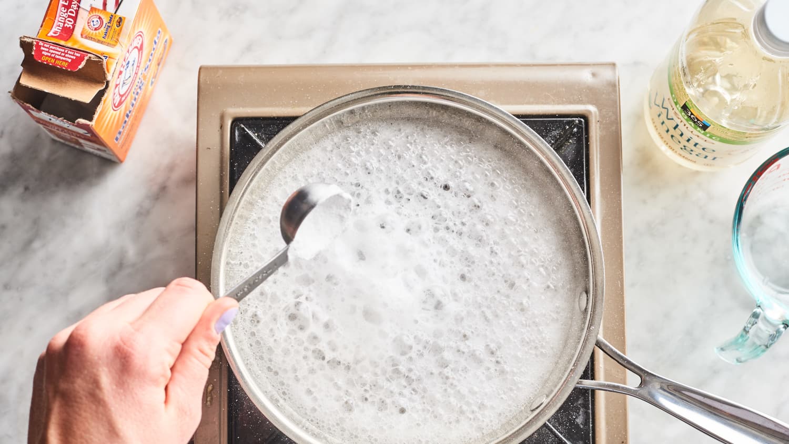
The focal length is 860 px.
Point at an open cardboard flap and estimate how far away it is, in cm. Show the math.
Location: (62, 77)
Edge pixels: (22, 66), (104, 85)
Span in the image = √((104 − 22)² + (85 − 66)²) = 84 px
Actual span ≈ 5.7 cm
Distance = focal length × actual span ÷ span in the image = 860 × 5.7 ÷ 84 = 58.4 cm
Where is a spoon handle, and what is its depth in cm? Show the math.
Location: (259, 276)
Edge pixels: (232, 297), (287, 252)
Span in the image = √((287 − 232)² + (297 − 252)²) = 71 px
Actual span ≈ 4.2 cm
Distance = focal length × actual span ÷ span in the image = 860 × 4.2 ÷ 71 = 50.9 cm
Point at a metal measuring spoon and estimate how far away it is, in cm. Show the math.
Location: (289, 231)
Edge pixels: (238, 300), (323, 184)
Span in the image = √((323 − 238)² + (300 − 184)²) = 144 px
Actual span ≈ 8.7 cm
Distance = focal length × actual span ÷ span in the image = 860 × 8.7 ÷ 144 = 52.0 cm
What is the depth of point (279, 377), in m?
0.549
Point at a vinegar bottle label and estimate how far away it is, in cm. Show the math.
Location: (692, 124)
Edge pixels: (649, 86), (736, 163)
Span in the image = √((736 − 649)² + (163 − 86)²) = 116 px
Actual span ≈ 8.1 cm
Distance = focal length × actual span ÷ span in the image = 860 × 8.1 ÷ 116 = 60.1 cm
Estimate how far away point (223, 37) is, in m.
0.677
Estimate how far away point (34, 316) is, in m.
0.658
